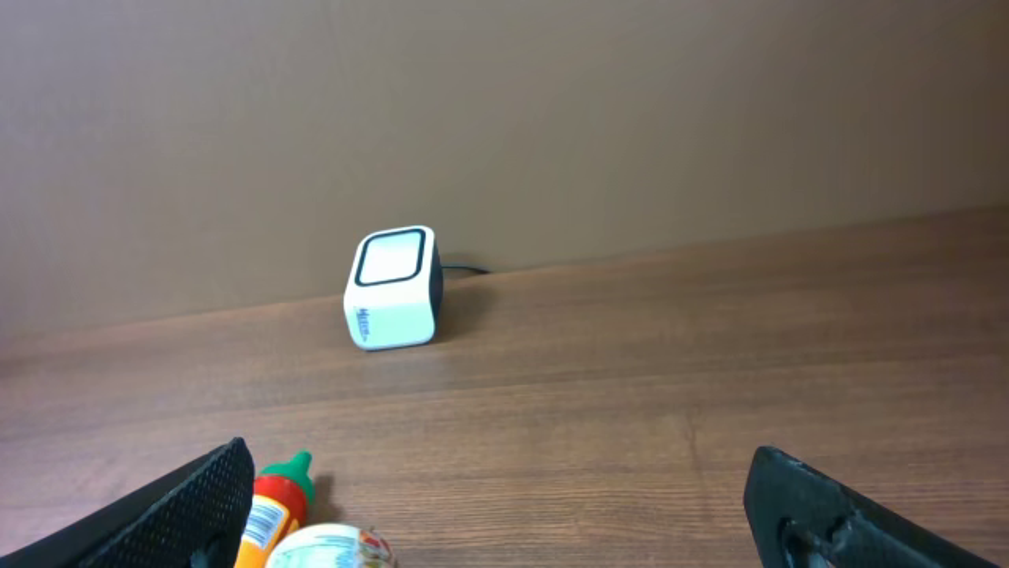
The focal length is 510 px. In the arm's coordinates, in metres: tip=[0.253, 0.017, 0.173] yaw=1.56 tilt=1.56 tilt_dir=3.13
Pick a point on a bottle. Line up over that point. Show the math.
Bottle: pixel (286, 489)
Spot straight below the gripper: below the image
Gap right in the image ≈ -0.162 m
Gap up in the image ≈ 0.155 m
Image right, in the arm's axes = (cos(yaw), sin(yaw)) = (cos(1.56), sin(1.56)) = (0.011, 1.000)
Image up, in the arm's axes = (-sin(yaw), cos(yaw)) = (-1.000, 0.011)
Move = gap right × image right + gap up × image up = -0.162 × (0.011, 1.000) + 0.155 × (-1.000, 0.011) = (-0.157, -0.160) m
Target = tip + move = (0.253, 0.017) + (-0.157, -0.160) = (0.096, -0.143) m
Distance to move = √((-0.157)² + (-0.160)²) = 0.224 m
Lined up before moving (within 0.02 m)? 0.224 ≥ 0.02, so no
